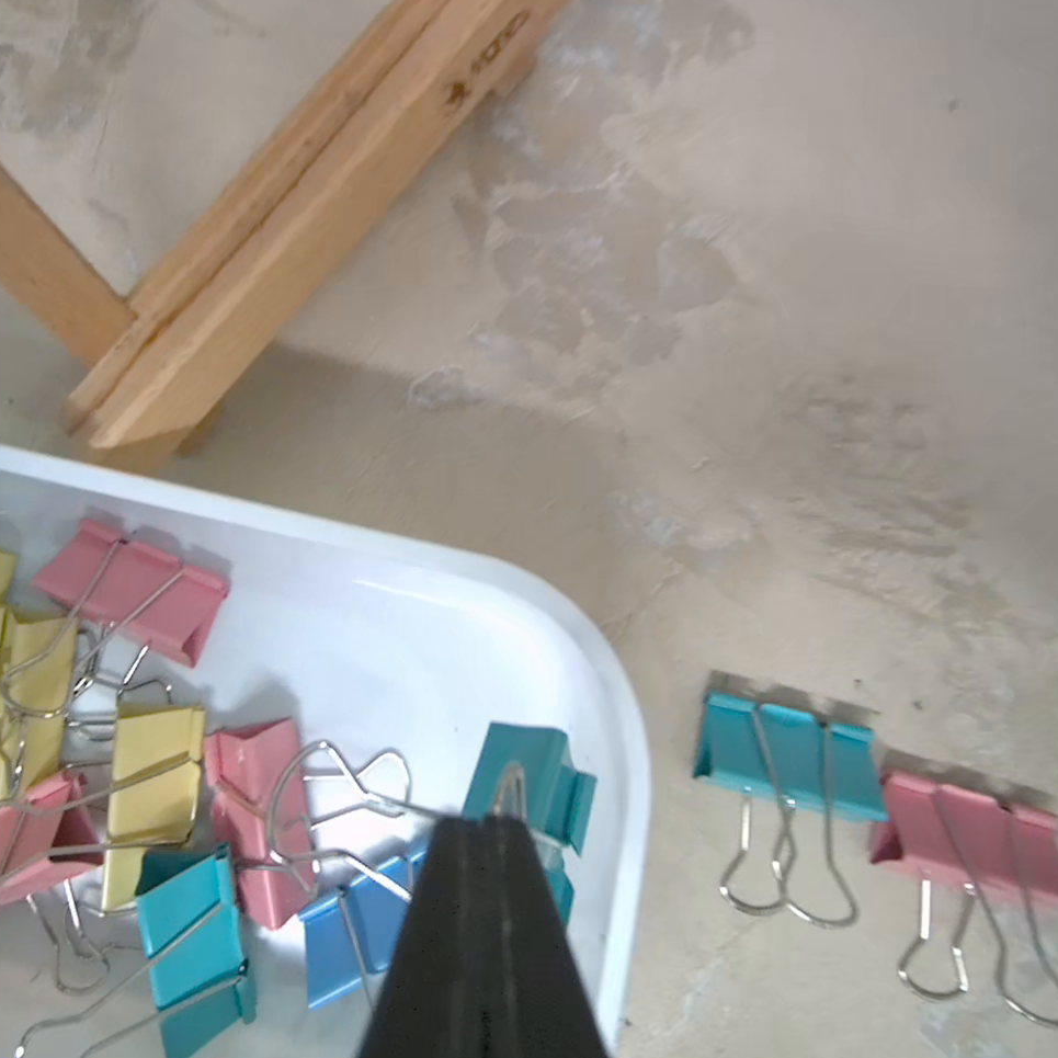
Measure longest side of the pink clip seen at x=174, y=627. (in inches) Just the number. 2.1
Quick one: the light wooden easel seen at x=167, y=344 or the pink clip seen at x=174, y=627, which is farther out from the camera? pink clip
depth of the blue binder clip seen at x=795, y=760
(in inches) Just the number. 8.7
